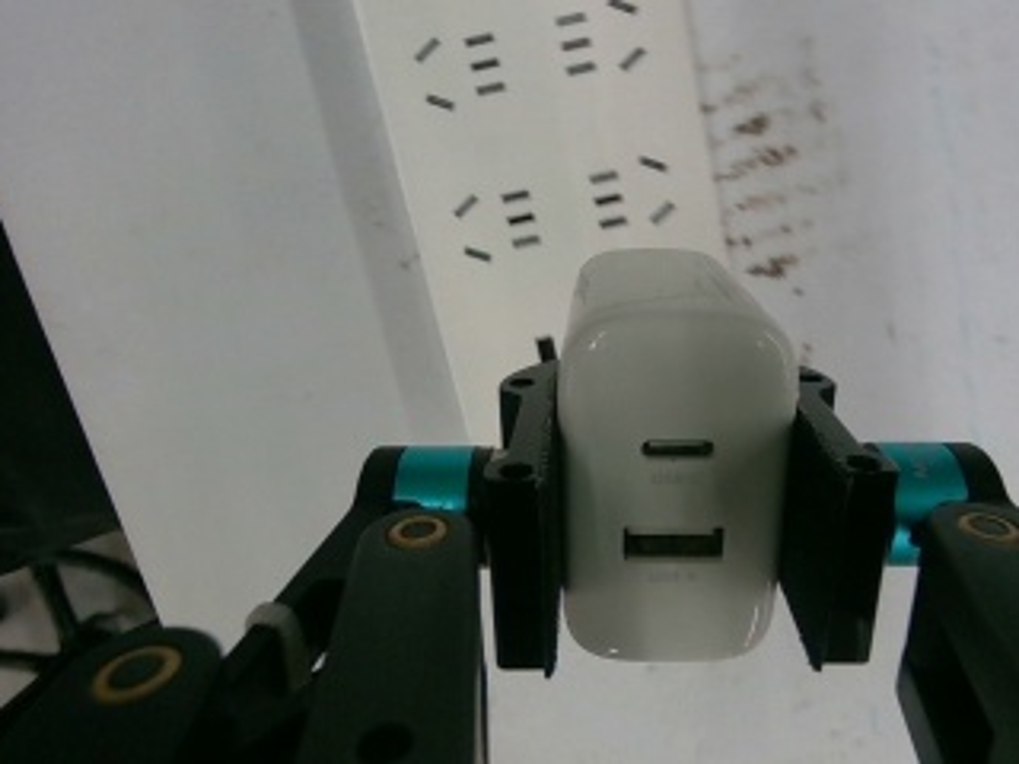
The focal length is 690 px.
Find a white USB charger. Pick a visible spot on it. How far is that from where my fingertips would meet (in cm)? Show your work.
Where the fingertips would meet: pixel (642, 434), depth ≈ 11.2 cm
White USB charger: pixel (673, 463), depth ≈ 9.3 cm
Ahead = object depth − fingertip depth = 9.3 − 11.2 = -1.9 cm
Right of the fingertips ≈ 0.3 cm
Down from the fingertips ≈ 0.2 cm
Total distance = √(ahead² + right² + down²) = √((-1.9)² + 0.3² + 0.2²) = 1.9 cm
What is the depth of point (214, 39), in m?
0.207
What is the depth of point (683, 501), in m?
0.094
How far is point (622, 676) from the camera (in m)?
0.255
